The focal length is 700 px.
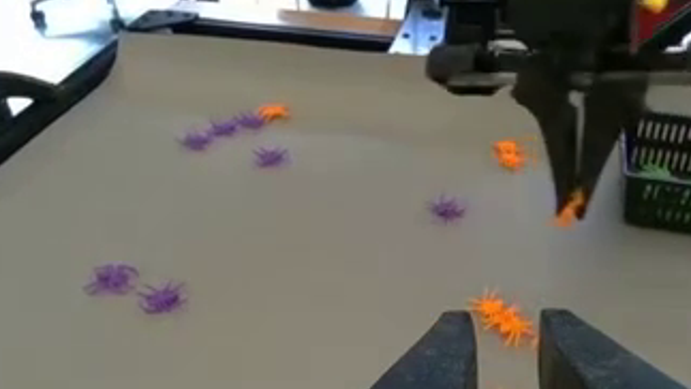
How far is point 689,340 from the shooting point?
42.3cm

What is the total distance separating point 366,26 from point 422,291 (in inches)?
17.36

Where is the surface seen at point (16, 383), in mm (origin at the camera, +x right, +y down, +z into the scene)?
(-187, 109, 410)

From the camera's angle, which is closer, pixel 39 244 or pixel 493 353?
pixel 493 353

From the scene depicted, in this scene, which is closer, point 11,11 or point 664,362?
point 664,362

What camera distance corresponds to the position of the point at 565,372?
0.08 metres

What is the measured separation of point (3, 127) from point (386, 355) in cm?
41.3

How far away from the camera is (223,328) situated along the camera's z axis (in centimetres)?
44.5

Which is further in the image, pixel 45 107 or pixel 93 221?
pixel 45 107

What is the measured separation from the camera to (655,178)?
490 mm

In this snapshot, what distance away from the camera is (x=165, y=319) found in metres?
0.45

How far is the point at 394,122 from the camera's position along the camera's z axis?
0.67m

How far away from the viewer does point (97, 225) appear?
536 mm

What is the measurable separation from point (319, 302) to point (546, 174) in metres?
0.25

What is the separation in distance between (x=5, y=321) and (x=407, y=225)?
277 millimetres

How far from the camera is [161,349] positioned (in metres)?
0.43

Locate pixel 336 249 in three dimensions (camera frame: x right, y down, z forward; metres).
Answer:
(-0.005, 0.040, 0.510)

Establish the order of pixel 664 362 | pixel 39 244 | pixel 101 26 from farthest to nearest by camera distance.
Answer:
1. pixel 101 26
2. pixel 39 244
3. pixel 664 362

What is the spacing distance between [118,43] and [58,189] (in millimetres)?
253

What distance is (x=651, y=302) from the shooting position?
0.45 meters

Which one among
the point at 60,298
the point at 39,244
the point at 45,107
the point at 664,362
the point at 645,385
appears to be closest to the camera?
the point at 645,385

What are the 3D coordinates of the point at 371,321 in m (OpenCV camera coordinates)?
(0.018, 0.083, 0.447)

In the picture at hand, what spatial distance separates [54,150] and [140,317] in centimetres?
24.0
